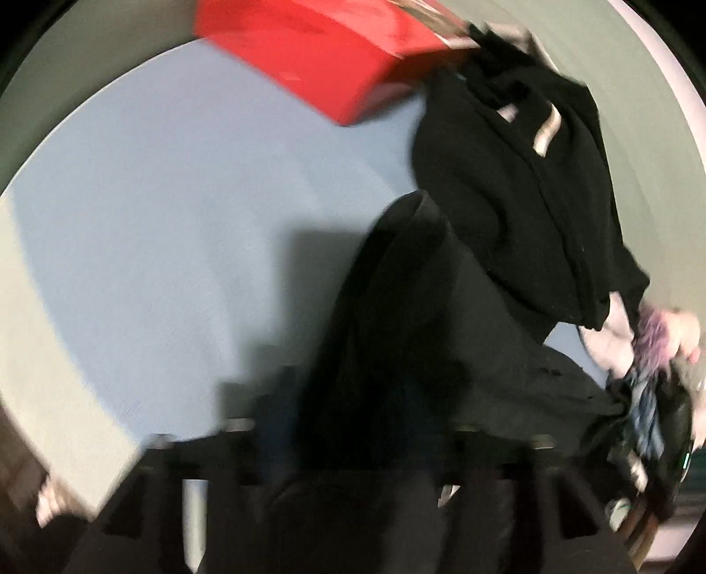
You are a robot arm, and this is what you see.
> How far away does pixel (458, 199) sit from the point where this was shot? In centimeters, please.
~18.3 cm
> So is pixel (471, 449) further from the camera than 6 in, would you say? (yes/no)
No
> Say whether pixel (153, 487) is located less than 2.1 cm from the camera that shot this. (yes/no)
No
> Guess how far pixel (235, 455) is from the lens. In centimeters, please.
~6.3 cm
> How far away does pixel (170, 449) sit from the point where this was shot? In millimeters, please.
~62 mm
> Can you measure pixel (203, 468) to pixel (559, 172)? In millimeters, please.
~283 mm
